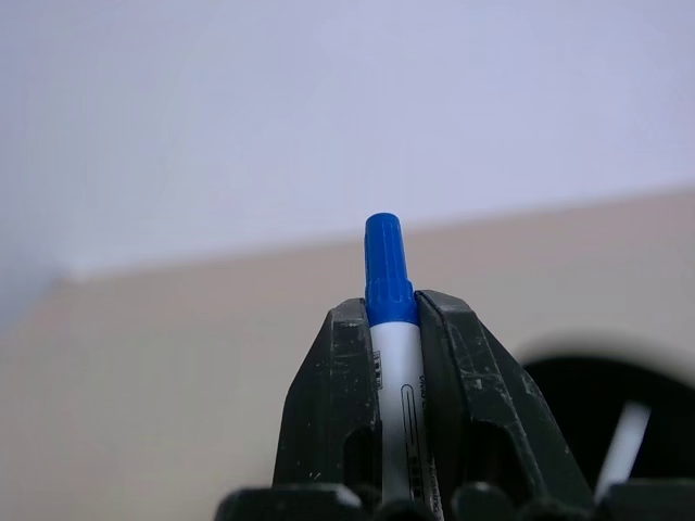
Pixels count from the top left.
Verify: pixel (412, 424) has smaller depth from the camera than pixel (390, 291).
A: Yes
B: No
A
Determine the distance from pixel (452, 394) to the white marker near (396, 359). [meters]
0.020 metres
please estimate depth for the white marker near (396, 359)
A: 0.126 metres
B: 0.083 metres
B
